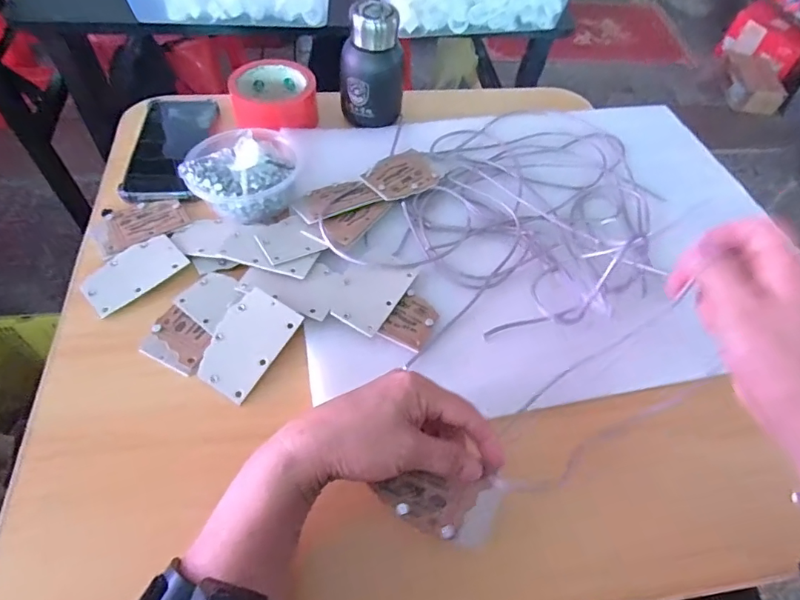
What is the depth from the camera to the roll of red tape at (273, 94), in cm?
56.6
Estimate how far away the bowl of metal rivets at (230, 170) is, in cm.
46.7
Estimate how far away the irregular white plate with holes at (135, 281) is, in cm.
42.7
